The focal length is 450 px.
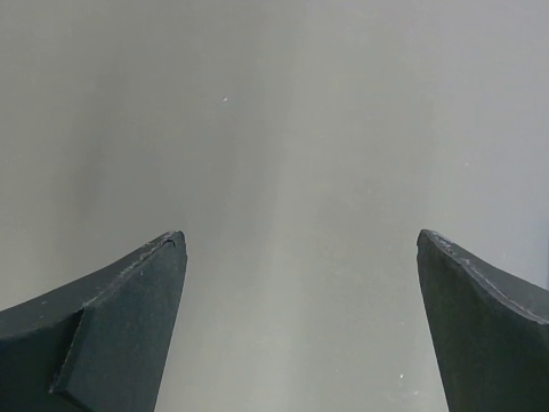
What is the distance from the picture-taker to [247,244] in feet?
1.196

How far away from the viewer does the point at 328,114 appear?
396 millimetres

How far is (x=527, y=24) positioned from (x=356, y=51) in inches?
9.07

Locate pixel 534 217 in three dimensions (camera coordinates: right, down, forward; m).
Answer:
(0.275, 0.012, 0.457)

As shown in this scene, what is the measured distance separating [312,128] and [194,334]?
7.71 inches

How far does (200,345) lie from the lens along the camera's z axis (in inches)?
13.67

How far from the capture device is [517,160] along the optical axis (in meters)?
0.457

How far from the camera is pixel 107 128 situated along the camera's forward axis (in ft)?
1.120

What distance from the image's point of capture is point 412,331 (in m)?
0.402

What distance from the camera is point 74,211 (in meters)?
0.330

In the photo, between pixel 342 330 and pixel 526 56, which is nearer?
pixel 342 330

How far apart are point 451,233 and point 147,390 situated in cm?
36.8

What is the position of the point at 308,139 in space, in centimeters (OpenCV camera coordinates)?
(3.0, -5.8, 38.8)

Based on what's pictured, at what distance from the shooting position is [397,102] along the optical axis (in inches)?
16.50

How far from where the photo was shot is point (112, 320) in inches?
3.79

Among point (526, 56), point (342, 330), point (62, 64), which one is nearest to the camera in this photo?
point (62, 64)

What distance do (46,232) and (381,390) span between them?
29.8 cm

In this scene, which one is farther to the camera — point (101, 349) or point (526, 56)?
point (526, 56)

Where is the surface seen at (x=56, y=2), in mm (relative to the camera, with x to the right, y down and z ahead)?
(-166, -155, 338)

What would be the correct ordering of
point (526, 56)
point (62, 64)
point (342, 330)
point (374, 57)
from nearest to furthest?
point (62, 64), point (342, 330), point (374, 57), point (526, 56)

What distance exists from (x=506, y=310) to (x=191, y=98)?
319mm

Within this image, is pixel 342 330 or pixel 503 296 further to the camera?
pixel 342 330

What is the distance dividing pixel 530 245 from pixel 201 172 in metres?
0.344
